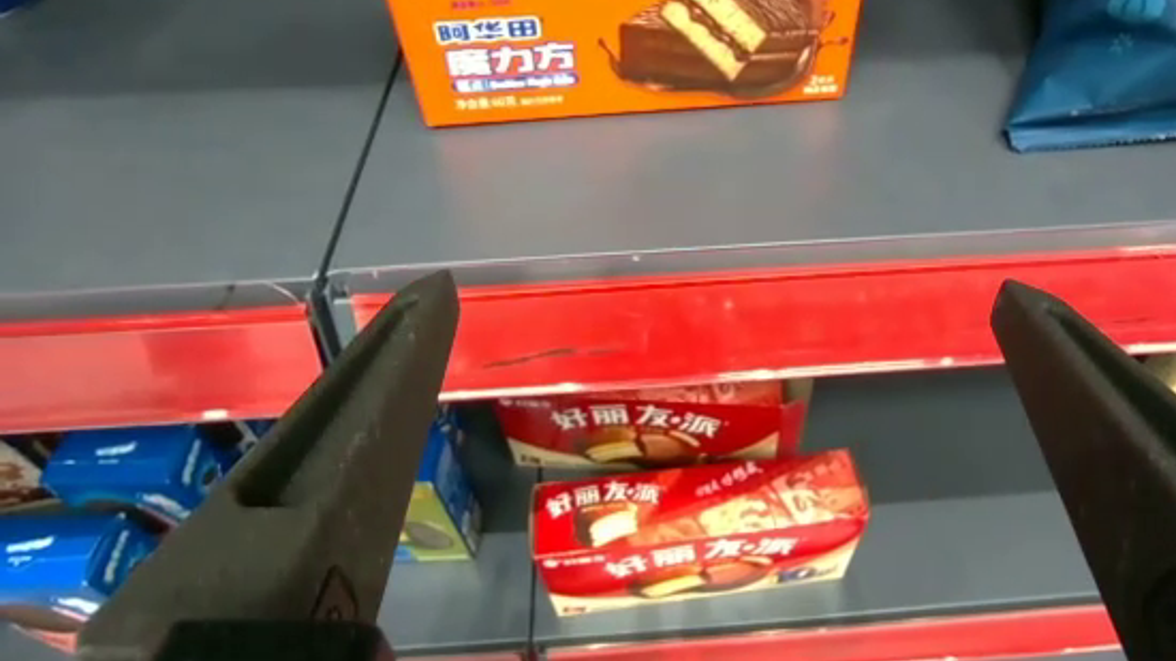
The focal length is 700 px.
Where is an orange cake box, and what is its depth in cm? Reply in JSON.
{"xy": [621, 20], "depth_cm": 26.8}
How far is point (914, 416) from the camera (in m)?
0.727
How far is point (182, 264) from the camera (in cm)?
24.5
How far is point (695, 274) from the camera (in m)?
0.242
